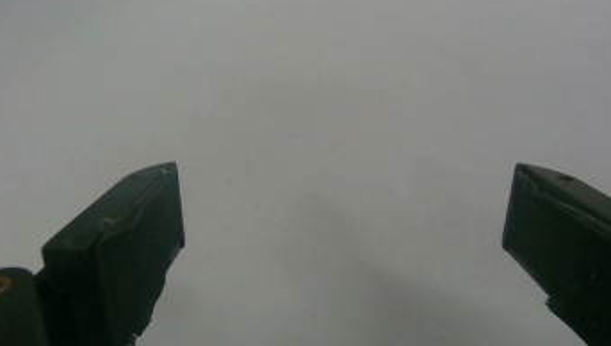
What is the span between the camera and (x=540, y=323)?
5.22 inches

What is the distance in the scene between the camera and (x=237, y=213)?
0.15 meters

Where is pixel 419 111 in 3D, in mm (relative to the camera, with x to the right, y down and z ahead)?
(52, -28, 177)

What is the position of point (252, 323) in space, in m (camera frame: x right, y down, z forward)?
(-0.018, 0.050, 0.131)

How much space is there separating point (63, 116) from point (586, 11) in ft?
0.94

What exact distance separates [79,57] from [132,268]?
6.34 inches

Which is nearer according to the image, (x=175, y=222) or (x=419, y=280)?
(x=175, y=222)

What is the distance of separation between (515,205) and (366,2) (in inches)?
6.66

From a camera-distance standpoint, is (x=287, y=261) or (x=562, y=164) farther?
(x=562, y=164)

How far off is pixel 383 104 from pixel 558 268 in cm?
11.7

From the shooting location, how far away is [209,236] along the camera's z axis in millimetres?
145

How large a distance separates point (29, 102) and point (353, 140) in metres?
0.15

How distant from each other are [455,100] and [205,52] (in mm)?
124

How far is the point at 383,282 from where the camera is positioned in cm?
13.8

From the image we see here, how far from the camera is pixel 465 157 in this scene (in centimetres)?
16.5

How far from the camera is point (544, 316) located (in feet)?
0.44

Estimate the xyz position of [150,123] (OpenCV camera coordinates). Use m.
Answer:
(-0.068, -0.022, 0.170)

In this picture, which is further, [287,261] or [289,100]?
[289,100]

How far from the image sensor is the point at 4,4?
212mm

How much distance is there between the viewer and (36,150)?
0.16m

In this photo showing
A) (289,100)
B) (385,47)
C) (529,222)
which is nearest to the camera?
(529,222)

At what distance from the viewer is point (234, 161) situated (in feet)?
0.53

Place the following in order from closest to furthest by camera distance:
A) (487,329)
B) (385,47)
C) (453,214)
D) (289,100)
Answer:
1. (487,329)
2. (453,214)
3. (289,100)
4. (385,47)
